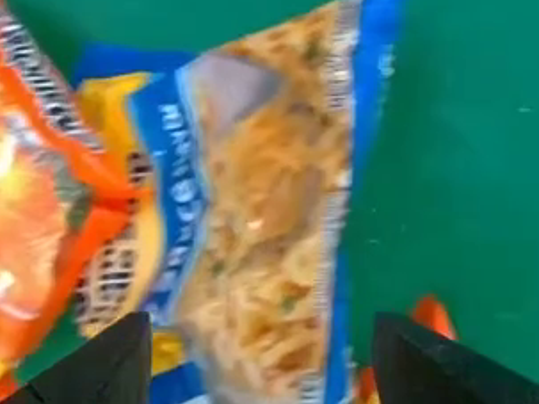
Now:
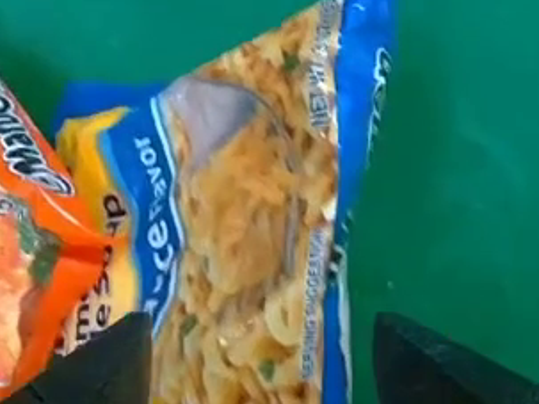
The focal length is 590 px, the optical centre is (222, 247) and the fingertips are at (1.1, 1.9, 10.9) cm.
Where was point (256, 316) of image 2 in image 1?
[277, 262]
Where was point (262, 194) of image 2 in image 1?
[284, 163]
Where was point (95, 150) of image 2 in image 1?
[121, 111]
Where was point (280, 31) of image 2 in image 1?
[302, 21]
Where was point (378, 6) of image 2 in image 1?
[390, 8]
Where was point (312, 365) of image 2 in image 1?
[323, 302]
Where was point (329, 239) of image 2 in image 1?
[343, 202]
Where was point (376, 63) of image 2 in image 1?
[387, 57]
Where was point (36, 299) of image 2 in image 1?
[69, 243]
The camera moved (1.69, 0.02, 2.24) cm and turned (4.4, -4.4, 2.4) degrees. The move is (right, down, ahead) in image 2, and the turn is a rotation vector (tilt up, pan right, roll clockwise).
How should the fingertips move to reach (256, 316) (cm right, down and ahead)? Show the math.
Match in image 1: (277, 262)
Lens distortion: small
With the camera's turn undone = (277, 262) rotated by (-4.4, 4.4, -2.4) degrees = (325, 305)
Disparity in x = 325 - 256 = 69 px
Pixels from centre = 325 - 222 = 103 px
Depth = (focal length * move right - pixels from centre * move ahead) / disparity = (590 * 1.69 - 103 * 2.24) / 69 = (997.1 - 230.72) / 69 = 766.38 / 69 = 11.1 cm
Right of the camera = (x - centre x) * depth / focal length = (256 - 222) * 11.1 / 590 = 0.6 cm
Down from the camera = (y - centre y) * depth / focal length = (316 - 247) * 11.1 / 590 = 1.3 cm
From the fingertips = (right, down, depth) - fingertips = (0.6, 1.3, 11.1) - (1.1, 1.9, 10.9) = (-0.5, -0.6, 0.2) cm
Would the fingertips close on that exact spot? yes
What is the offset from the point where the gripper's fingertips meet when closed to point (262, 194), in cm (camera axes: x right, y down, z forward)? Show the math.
Match in image 1: (284, 163)
Lens distortion: small
With the camera's turn undone = (284, 163) rotated by (-4.4, 4.4, -2.4) degrees = (327, 205)
Disparity in x = 327 - 262 = 65 px
Pixels from centre = 327 - 222 = 105 px
Depth = (focal length * move right - pixels from centre * move ahead) / disparity = (590 * 1.69 - 105 * 2.24) / 65 = (997.1 - 235.2) / 65 = 761.9 / 65 = 11.7 cm
Right of the camera = (x - centre x) * depth / focal length = (262 - 222) * 11.7 / 590 = 0.8 cm
Down from the camera = (y - centre y) * depth / focal length = (194 - 247) * 11.7 / 590 = -1.1 cm
From the fingertips = (right, down, depth) - fingertips = (0.8, -1.1, 11.7) - (1.1, 1.9, 10.9) = (-0.3, -3.0, 0.8) cm
Would the fingertips close on that exact spot? no
